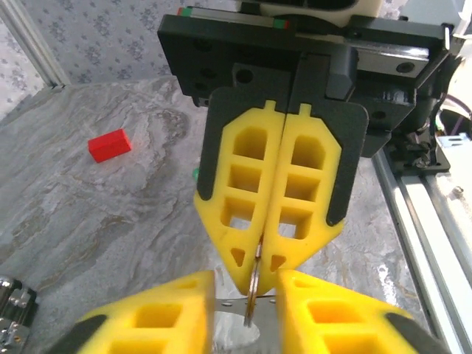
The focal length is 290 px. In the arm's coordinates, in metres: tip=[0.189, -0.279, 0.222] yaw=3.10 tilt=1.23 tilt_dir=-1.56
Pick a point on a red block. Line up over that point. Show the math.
Red block: pixel (112, 144)
Spot straight below the gripper: (244, 288)
Gap right in the picture ~ -0.240 m
Gap up in the picture ~ 0.324 m
Picture right, in the arm's axes = (cos(yaw), sin(yaw)) = (cos(3.10), sin(3.10)) = (-0.999, 0.042)
Picture up, in the arm's axes = (-sin(yaw), cos(yaw)) = (-0.042, -0.999)
Move = gap right * picture right + gap up * picture up = -0.240 * (-0.999, 0.042) + 0.324 * (-0.042, -0.999) = (0.226, -0.334) m
New position = tip + move = (0.189, -0.279) + (0.226, -0.334) = (0.415, -0.613) m
Distance to move = sqrt(0.226**2 + (-0.334)**2) = 0.403 m
Lined up before the move (within 0.02 m)? 0.403 >= 0.02, so no
